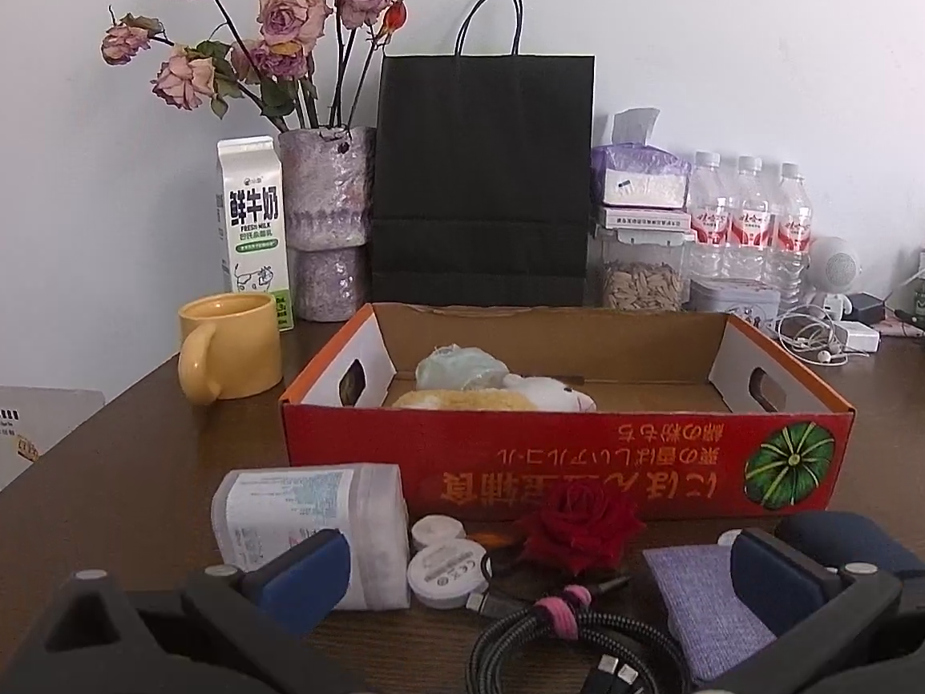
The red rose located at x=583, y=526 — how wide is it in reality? I'd put it at 4.4 centimeters.
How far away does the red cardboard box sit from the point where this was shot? It's about 31.1 centimeters away.
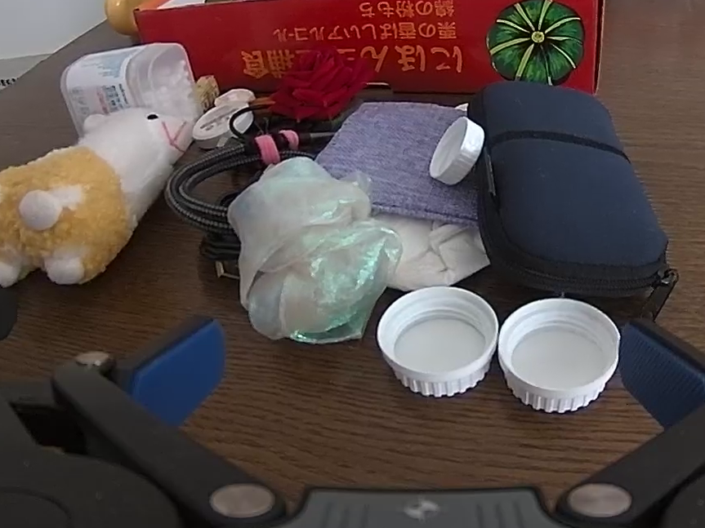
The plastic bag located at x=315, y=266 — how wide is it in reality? I'd put it at 5.8 centimeters.
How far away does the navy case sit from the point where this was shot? It's about 21.2 centimeters away.
